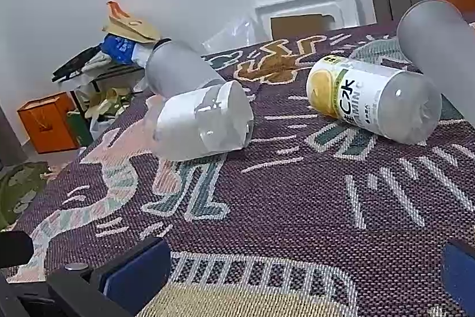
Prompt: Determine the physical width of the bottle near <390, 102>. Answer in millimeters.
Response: 56 mm

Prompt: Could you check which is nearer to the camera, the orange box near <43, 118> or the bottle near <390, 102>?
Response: the bottle

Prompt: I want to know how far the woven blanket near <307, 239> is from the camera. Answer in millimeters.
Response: 304 mm

